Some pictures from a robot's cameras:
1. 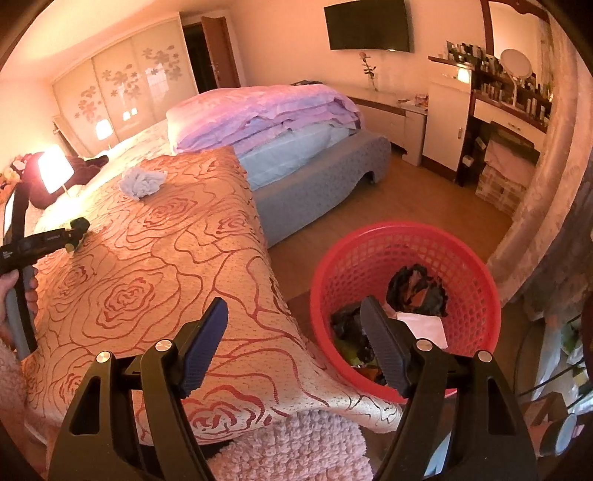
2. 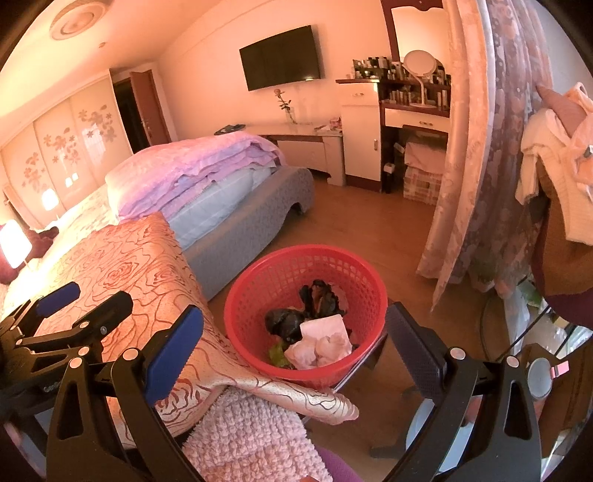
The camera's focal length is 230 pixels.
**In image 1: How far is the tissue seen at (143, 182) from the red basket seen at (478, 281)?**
472mm

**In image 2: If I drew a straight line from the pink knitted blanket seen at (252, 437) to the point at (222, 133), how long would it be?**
2696mm

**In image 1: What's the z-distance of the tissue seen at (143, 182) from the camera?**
288mm

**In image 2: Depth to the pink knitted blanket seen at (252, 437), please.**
178mm

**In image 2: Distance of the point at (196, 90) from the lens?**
2565mm

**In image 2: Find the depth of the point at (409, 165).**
1290mm

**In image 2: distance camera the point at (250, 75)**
1839mm

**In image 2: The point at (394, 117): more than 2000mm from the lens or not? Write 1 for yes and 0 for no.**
0

